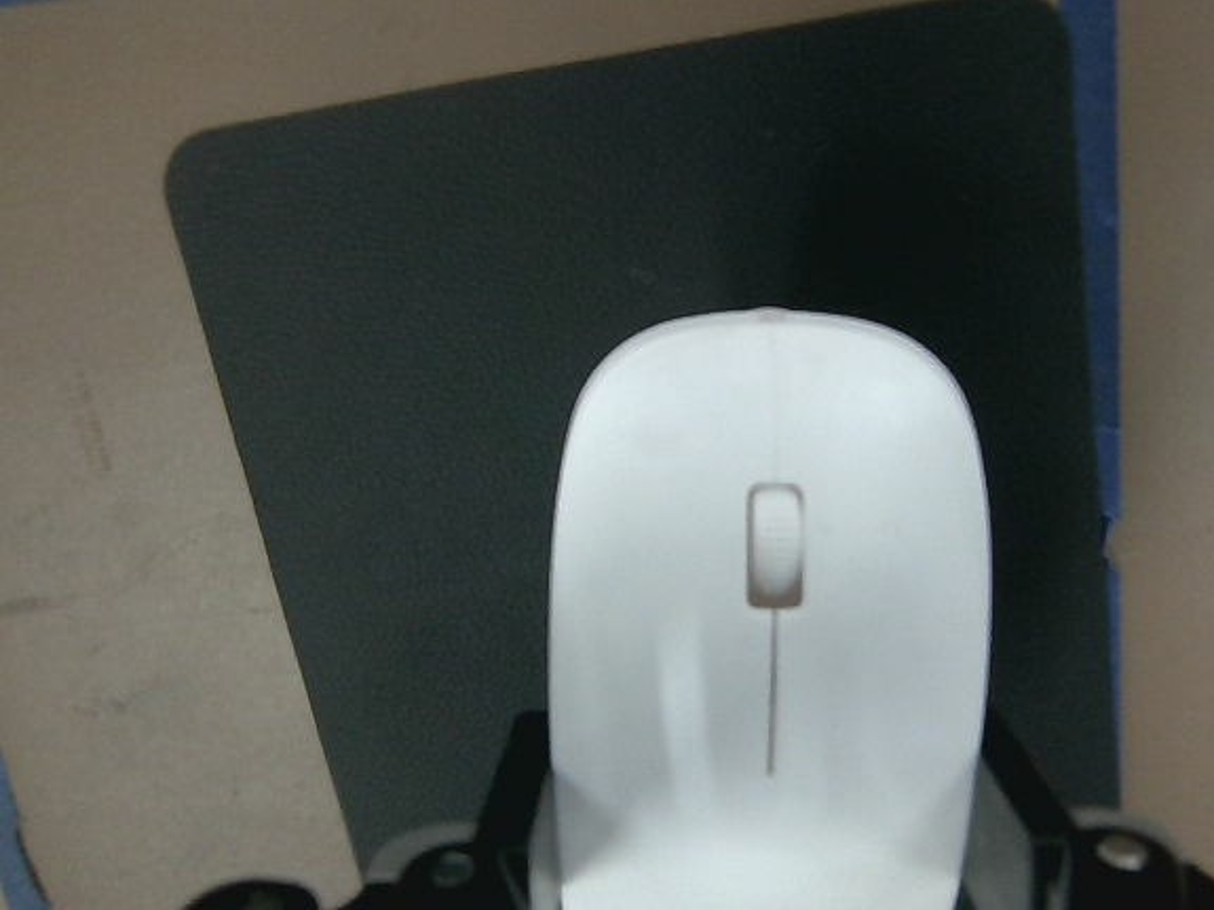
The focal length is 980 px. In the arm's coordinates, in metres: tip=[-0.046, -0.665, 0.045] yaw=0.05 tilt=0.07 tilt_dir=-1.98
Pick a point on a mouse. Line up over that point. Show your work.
Mouse: pixel (771, 566)
Where the gripper would land: (752, 756)
Gap right in the image ≈ 0.002 m
Gap up in the image ≈ 0.041 m
Image right, in the arm's axes = (cos(yaw), sin(yaw)) = (cos(0.05), sin(0.05)) = (0.999, 0.050)
Image up, in the arm's axes = (-sin(yaw), cos(yaw)) = (-0.050, 0.999)
Move = gap right · image right + gap up · image up = 0.002 · (0.999, 0.050) + 0.041 · (-0.050, 0.999) = (0.000, 0.041) m
Target = tip + move = (-0.046, -0.665) + (0.000, 0.041) = (-0.046, -0.624) m
Distance to move = √(0.000² + 0.041²) = 0.041 m
Lined up before moving (within 0.02 m)? 0.041 ≥ 0.02, so no
